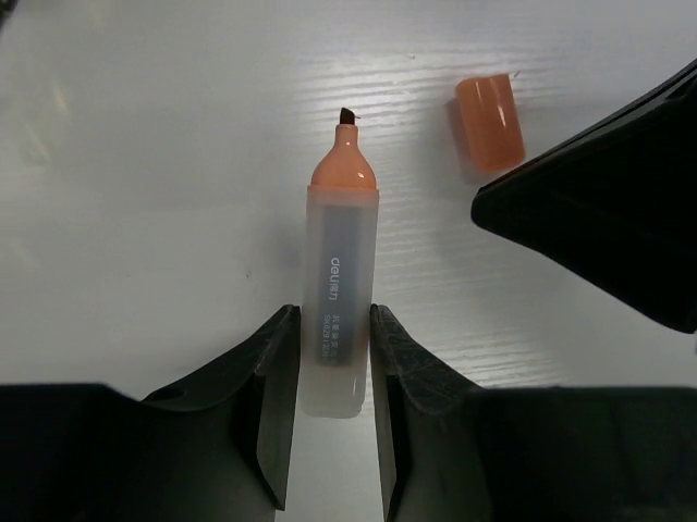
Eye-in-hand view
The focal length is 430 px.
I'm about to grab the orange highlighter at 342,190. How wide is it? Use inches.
0.9 in, roughly.
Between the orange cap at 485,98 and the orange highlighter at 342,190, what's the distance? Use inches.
My estimate is 3.5 in.
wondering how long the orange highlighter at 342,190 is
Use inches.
Approximately 4.0 in.
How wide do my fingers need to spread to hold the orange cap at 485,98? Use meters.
Approximately 0.022 m.
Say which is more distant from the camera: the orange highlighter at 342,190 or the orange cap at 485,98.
It would be the orange cap.
